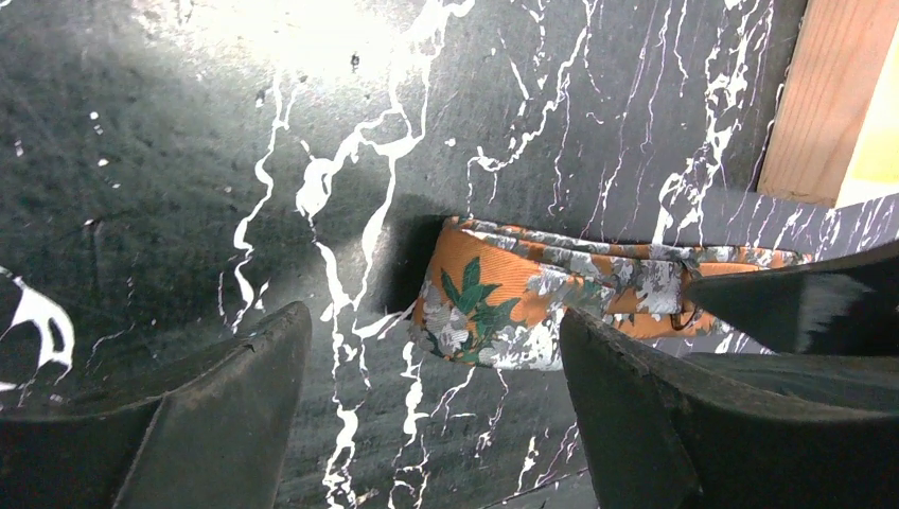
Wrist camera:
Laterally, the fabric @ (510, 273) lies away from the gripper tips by 2.8 centimeters right.
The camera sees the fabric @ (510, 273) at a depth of 16.7 centimeters.
